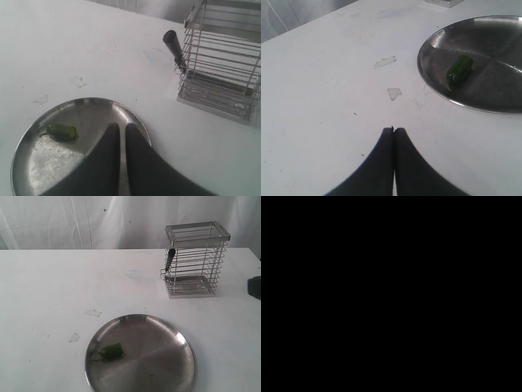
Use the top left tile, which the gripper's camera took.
Straight-line range from the fingertips to the plate at (28, 148): 375 millimetres.
Centering the tool tip on the vegetable at (61, 132) calls for a sideways translation of 118 millimetres to the left.
The sideways correction needed to align the end effector with the knife at (174, 48) is 99 millimetres to the right.
